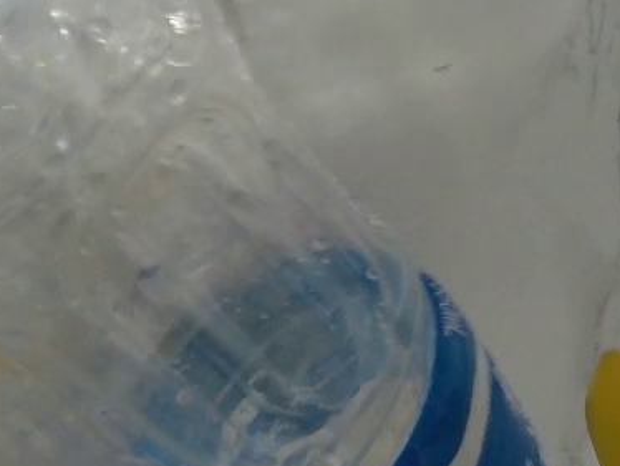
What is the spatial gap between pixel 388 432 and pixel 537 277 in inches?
4.33

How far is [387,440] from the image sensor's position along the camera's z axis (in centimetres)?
10.2

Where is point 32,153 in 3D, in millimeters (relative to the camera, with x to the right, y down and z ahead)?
(-48, -14, 108)

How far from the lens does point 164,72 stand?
118mm

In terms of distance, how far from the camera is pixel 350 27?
0.139 m

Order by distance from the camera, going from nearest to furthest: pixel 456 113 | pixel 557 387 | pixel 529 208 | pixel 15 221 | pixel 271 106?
pixel 15 221, pixel 271 106, pixel 456 113, pixel 529 208, pixel 557 387

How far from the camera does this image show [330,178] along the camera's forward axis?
147 millimetres

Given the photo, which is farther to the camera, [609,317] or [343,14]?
[609,317]

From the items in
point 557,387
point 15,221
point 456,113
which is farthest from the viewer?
point 557,387

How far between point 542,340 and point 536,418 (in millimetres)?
27

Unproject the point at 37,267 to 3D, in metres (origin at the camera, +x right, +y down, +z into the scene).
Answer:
(-0.048, 0.006, 0.110)

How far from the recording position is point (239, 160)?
0.421ft

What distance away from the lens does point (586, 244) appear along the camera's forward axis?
20.5cm

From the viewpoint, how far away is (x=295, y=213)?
13.6 cm

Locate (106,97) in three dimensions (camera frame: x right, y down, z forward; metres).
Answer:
(-0.036, -0.024, 0.112)

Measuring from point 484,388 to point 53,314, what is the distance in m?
0.073

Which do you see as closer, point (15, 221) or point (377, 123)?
point (15, 221)

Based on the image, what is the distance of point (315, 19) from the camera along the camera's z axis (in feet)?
0.439

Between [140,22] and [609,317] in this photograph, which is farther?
[609,317]

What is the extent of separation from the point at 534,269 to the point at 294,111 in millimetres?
96

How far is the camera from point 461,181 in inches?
6.68

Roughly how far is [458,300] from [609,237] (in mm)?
62
